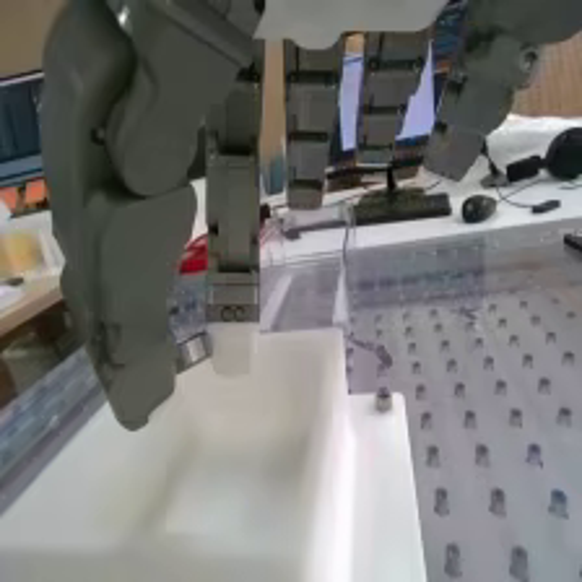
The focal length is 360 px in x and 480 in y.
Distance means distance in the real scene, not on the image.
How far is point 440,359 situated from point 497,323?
0.214 feet

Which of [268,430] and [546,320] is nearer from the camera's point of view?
[268,430]

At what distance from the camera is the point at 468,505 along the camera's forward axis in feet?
0.516

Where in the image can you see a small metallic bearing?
(193,349)

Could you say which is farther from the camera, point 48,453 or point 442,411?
point 48,453

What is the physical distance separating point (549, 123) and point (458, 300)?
966mm

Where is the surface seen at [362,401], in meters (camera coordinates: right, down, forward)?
(0.041, 0.051, 0.217)

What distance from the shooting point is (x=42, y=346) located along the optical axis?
1.573 metres

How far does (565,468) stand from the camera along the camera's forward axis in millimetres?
165

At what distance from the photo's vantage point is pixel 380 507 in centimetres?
15.2

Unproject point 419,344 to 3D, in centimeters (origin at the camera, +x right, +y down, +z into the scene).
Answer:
(9.7, 3.2, 27.5)

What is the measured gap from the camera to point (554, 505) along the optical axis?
15.1cm

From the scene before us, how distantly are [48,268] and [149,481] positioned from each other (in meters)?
1.300

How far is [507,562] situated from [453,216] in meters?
0.784

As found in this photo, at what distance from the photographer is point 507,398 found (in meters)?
0.209

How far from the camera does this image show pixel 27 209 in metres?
1.396

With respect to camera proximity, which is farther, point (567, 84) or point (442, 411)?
point (567, 84)

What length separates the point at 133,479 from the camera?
159mm

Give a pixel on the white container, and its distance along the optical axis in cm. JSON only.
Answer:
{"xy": [235, 442], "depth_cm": 19.9}
